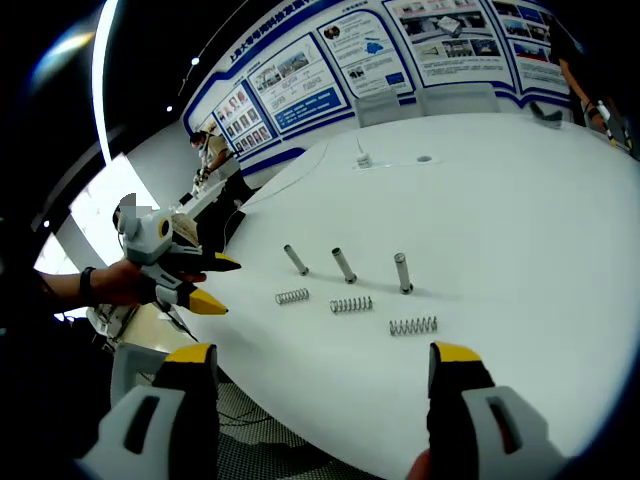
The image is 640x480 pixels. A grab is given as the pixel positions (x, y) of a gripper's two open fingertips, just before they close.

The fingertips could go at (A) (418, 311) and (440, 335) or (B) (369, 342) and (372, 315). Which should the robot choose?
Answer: A

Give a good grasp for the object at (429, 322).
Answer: [[412, 341], [413, 312]]

